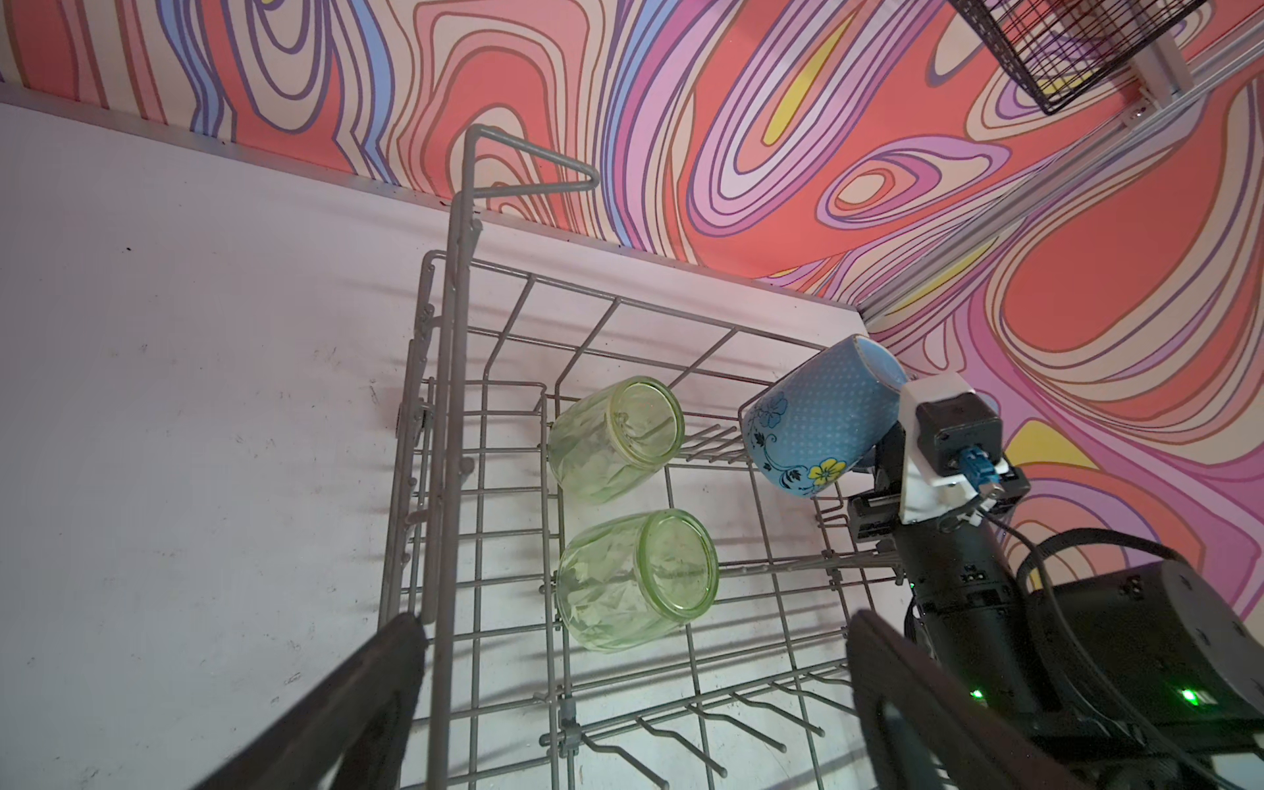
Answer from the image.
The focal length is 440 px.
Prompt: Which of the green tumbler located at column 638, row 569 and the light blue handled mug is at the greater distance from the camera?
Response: the light blue handled mug

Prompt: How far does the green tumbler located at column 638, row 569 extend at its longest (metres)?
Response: 0.115 m

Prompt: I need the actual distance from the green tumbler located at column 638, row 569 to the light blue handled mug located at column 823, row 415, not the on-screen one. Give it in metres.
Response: 0.160 m

